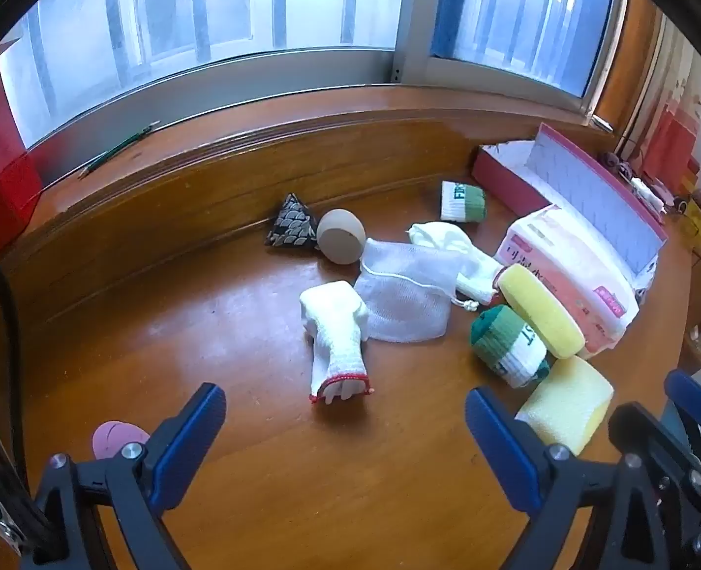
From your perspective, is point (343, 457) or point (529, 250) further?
point (529, 250)

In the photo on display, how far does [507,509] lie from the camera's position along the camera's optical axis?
0.14m

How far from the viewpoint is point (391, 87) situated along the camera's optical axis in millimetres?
324

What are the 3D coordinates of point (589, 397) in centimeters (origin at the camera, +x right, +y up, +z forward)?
(18.4, -8.2, 16.5)

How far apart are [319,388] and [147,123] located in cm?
32.2

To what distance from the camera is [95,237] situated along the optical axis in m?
0.18

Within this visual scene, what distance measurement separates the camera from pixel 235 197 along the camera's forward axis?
24.5 cm

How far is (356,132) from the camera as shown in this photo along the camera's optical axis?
10.22 inches

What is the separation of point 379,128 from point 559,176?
330mm

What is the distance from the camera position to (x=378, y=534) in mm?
136

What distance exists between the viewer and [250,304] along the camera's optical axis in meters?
0.23

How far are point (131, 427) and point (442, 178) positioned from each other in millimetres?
406

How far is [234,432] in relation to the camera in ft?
0.55

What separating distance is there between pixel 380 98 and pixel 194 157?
20.9 cm

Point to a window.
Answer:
(208, 15)

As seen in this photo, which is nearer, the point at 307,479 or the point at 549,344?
the point at 307,479

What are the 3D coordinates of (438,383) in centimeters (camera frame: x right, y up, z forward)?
(6.3, -6.9, 20.0)

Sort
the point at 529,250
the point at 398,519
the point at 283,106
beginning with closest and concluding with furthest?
the point at 398,519 → the point at 529,250 → the point at 283,106
